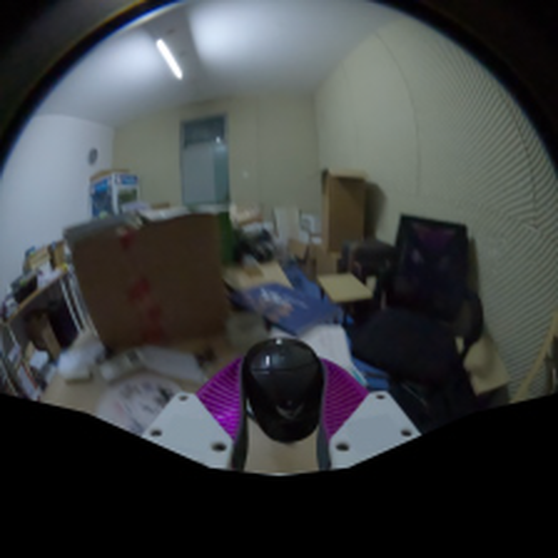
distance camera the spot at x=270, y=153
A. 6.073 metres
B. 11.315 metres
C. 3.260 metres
C
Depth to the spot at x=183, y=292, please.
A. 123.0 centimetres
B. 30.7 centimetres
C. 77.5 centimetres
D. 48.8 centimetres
D
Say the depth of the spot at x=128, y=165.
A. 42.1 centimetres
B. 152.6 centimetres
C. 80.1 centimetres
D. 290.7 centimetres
D
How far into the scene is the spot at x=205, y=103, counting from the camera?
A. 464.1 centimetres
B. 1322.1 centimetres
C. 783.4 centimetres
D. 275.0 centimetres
D
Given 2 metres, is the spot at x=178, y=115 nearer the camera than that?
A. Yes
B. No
B
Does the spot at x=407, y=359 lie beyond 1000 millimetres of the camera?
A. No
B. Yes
A
